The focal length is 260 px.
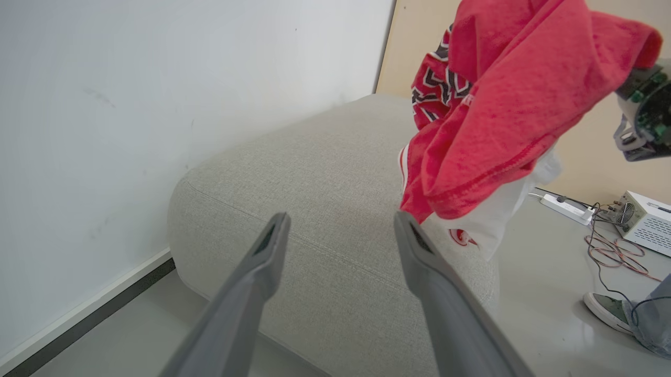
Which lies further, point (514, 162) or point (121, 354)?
point (121, 354)

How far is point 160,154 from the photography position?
510mm

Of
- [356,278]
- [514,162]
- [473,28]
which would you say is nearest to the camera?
[514,162]

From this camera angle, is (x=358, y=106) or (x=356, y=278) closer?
(x=356, y=278)

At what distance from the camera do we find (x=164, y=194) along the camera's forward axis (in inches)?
21.81

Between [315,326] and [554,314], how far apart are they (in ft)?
2.517

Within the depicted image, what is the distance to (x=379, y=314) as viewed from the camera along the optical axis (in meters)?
0.316

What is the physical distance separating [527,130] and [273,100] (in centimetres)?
72.4

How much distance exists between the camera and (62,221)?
0.393 m

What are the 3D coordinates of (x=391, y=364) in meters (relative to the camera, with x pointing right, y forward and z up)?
(0.074, 0.330, -0.218)

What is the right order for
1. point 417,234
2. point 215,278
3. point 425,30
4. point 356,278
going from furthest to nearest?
point 425,30 → point 215,278 → point 356,278 → point 417,234

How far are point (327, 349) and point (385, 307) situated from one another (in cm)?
12.7

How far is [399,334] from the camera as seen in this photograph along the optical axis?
31.2 cm

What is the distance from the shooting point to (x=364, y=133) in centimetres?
59.6

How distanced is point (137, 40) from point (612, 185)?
177.9 centimetres

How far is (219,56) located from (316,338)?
591 mm

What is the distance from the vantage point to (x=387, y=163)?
49.1cm

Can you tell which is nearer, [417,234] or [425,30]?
[417,234]

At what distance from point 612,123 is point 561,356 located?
3.391ft

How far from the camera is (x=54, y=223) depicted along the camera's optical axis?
38.3cm

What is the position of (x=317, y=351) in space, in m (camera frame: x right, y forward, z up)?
(-0.026, 0.384, -0.231)

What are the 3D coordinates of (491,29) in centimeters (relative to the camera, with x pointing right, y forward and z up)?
(10.7, 16.8, 11.7)

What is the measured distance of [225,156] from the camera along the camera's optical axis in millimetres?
468
